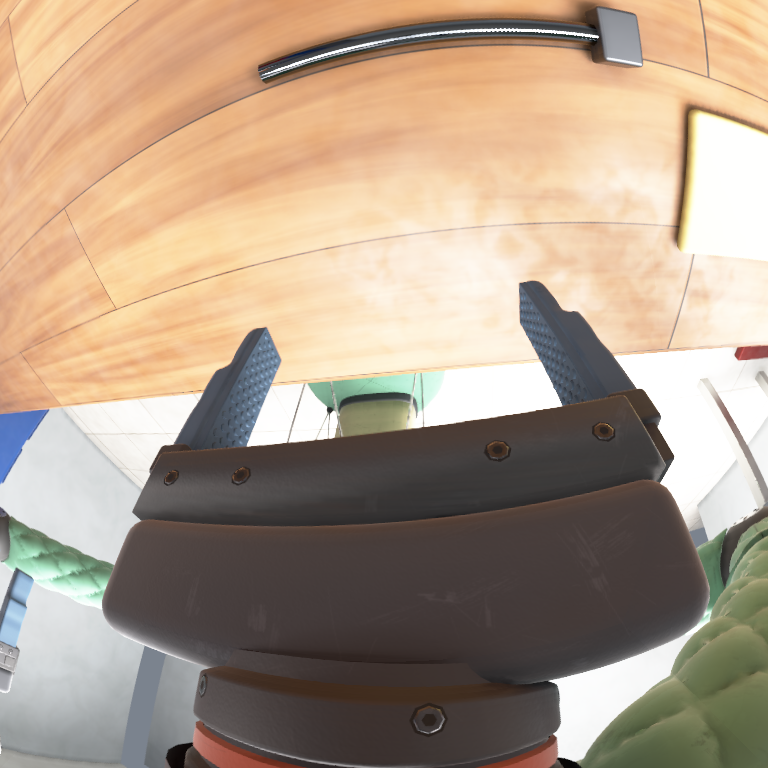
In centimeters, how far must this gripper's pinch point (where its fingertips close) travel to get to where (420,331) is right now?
15.2

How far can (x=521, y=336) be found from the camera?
291 mm

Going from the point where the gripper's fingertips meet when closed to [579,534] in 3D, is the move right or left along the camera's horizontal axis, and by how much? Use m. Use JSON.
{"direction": "right", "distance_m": 0.025}

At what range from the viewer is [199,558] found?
2.04 inches

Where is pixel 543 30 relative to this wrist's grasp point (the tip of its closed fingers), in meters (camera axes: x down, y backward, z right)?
(-0.178, 0.035, 0.089)

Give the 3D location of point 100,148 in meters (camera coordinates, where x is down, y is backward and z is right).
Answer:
(-0.200, -0.183, -0.241)

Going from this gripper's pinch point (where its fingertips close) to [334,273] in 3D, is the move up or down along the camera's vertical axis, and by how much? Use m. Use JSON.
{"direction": "up", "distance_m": 0.060}

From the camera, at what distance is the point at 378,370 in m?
0.33

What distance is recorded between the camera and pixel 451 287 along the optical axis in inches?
10.50

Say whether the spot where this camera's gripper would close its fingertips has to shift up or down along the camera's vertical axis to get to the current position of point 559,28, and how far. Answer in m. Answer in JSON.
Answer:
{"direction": "up", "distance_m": 0.180}

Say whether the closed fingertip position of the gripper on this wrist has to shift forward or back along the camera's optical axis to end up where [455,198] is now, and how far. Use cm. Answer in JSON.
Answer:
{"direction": "forward", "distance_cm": 6.7}

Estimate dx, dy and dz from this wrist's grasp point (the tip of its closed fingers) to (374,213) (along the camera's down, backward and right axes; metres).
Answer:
(-0.094, -0.080, -0.010)

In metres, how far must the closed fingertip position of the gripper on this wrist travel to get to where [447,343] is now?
0.16

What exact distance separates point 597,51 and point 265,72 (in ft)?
0.68

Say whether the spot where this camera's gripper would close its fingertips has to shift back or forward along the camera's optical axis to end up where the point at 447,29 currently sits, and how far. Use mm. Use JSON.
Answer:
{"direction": "back", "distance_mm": 24}

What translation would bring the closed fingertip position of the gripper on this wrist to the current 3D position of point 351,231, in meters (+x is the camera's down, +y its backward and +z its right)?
(-0.085, -0.091, -0.027)

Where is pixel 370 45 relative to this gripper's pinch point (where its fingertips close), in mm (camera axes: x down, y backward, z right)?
(-169, 12, -11)

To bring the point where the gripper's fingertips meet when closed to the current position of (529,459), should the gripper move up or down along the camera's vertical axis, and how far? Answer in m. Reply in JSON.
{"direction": "down", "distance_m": 0.040}
